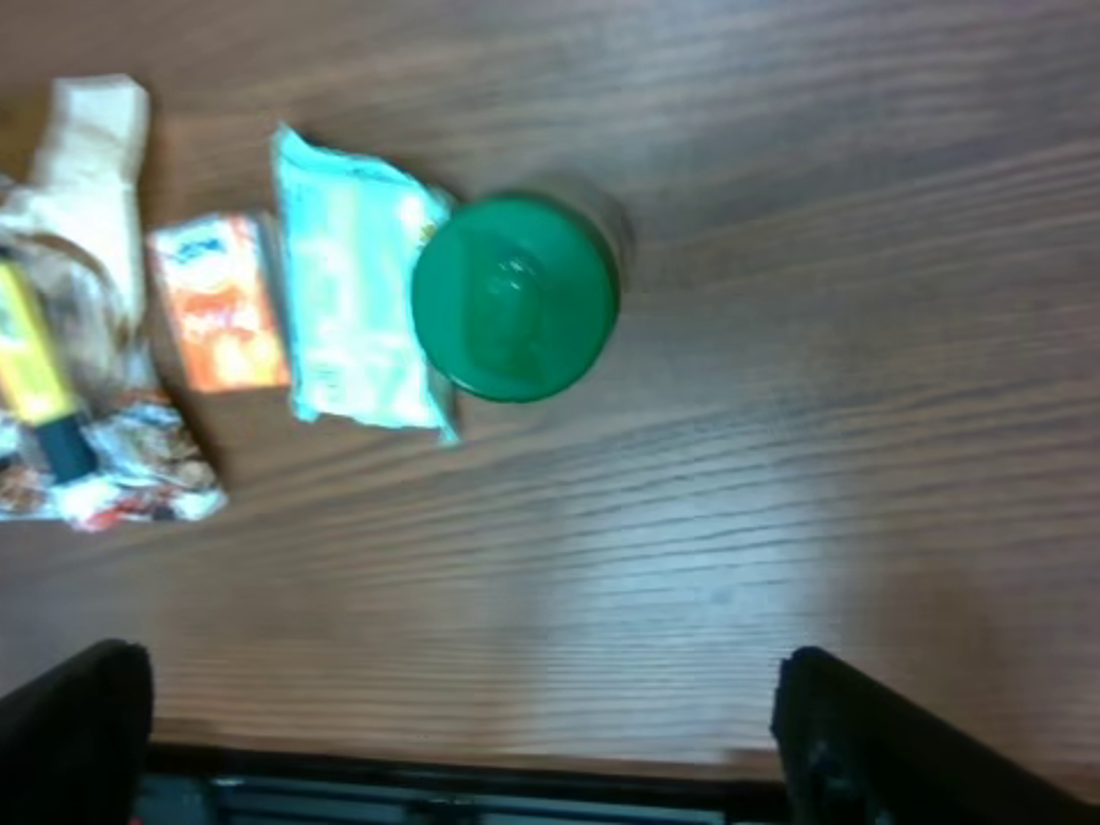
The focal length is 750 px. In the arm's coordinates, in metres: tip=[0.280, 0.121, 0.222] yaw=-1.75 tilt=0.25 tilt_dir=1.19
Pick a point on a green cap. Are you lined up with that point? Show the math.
Green cap: at (516, 262)
Where the gripper would land: (587, 350)
Offset right in the image ≈ -0.023 m
Offset up in the image ≈ 0.025 m
Image right, in the arm's axes = (cos(yaw), sin(yaw)) = (cos(-1.75), sin(-1.75)) = (-0.178, -0.984)
Image up, in the arm's axes = (-sin(yaw), cos(yaw)) = (0.984, -0.178)
Move = offset right * image right + offset up * image up = -0.023 * (-0.178, -0.984) + 0.025 * (0.984, -0.178) = (0.029, 0.018) m
New position = tip + move = (0.280, 0.121) + (0.029, 0.018) = (0.309, 0.139) m
Length of the move = sqrt(0.029^2 + 0.018^2) = 0.034 m
Lined up (within 0.02 m)? 0.034 >= 0.02, so no
